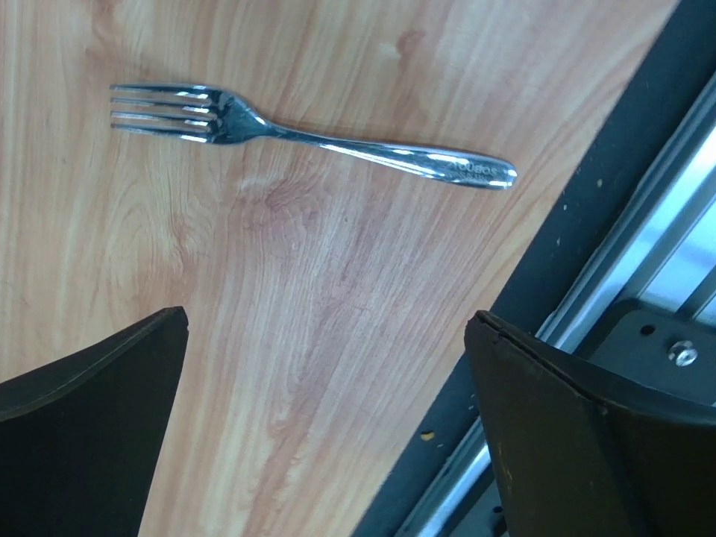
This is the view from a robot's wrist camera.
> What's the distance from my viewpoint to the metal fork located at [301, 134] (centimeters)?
Around 20.2 centimeters.
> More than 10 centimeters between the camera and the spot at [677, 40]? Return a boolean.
True
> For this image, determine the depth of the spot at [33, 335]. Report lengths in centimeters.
Depth: 25.6 centimeters.
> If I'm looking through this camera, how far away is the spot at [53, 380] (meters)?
Depth: 0.089 meters.
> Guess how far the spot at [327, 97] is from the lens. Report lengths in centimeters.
I'd say 19.5 centimeters.
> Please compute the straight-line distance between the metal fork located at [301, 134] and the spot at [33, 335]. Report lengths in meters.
Just about 0.192 meters.
